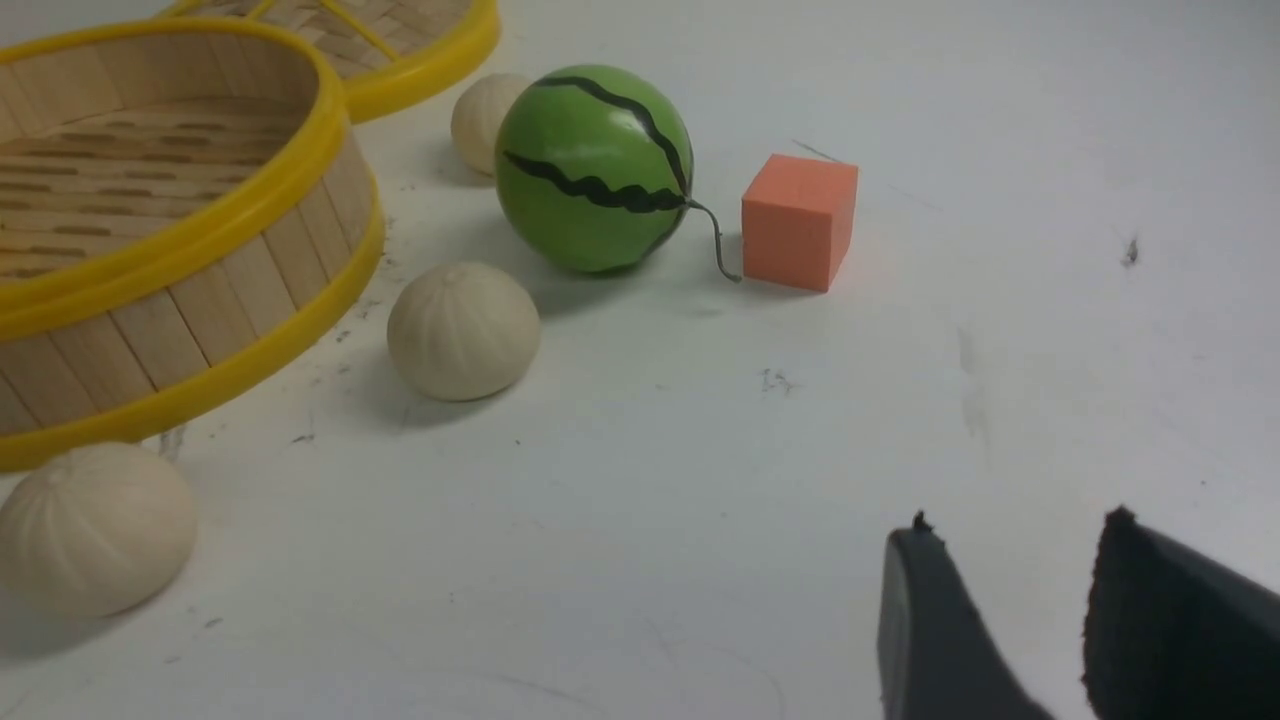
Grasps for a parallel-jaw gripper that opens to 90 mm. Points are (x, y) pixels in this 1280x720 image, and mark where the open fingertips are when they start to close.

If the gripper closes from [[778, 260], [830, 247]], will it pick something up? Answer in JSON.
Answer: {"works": false, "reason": "too_narrow"}

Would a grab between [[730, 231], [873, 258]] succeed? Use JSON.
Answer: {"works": true}

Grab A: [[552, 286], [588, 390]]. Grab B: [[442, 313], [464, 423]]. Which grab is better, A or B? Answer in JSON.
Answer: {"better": "B", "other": "slips"}

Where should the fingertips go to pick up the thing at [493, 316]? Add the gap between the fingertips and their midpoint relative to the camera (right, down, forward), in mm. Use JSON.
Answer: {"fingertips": [[377, 381], [561, 332]], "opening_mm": 65, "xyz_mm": [-65, -7, 315]}

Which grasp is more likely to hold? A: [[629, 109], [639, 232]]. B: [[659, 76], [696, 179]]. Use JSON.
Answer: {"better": "A", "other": "slips"}

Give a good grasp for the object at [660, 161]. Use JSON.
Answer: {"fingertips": [[480, 200], [703, 136]]}

